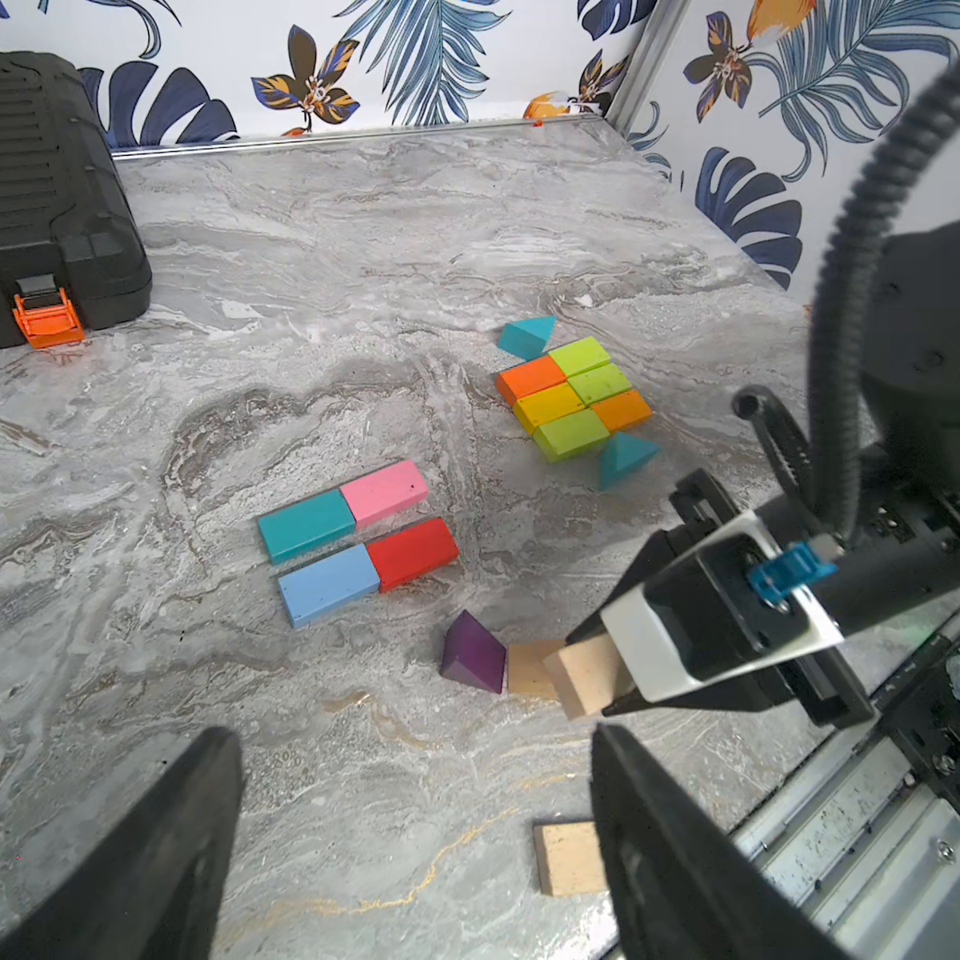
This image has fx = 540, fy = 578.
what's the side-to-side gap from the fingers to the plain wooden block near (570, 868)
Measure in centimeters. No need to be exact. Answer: right 8
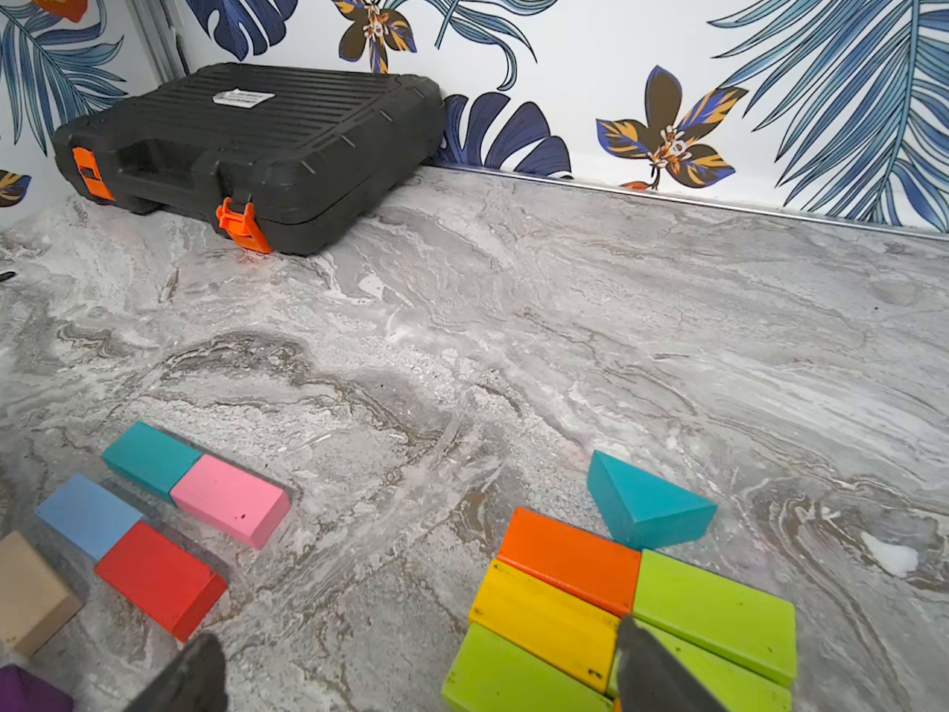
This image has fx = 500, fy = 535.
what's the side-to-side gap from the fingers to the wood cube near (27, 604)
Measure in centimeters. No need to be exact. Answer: left 19
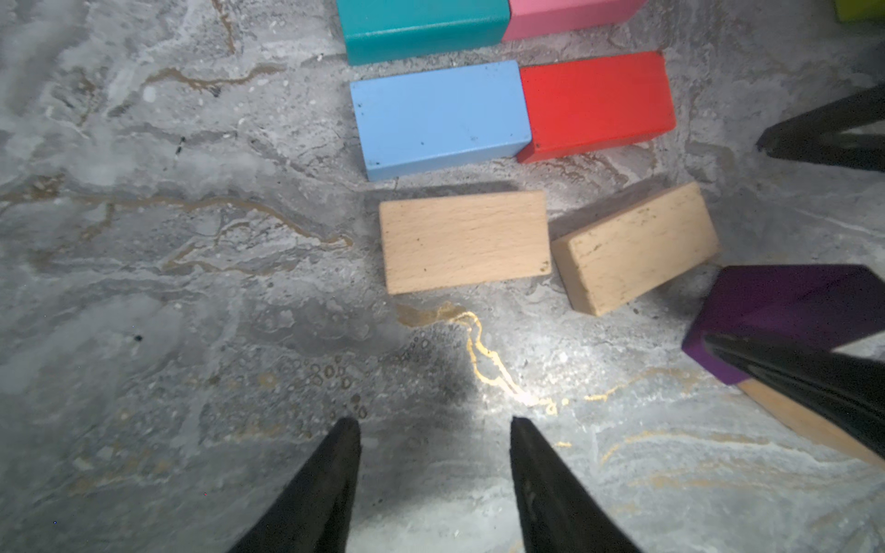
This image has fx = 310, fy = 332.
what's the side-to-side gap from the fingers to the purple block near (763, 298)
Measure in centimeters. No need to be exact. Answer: right 12
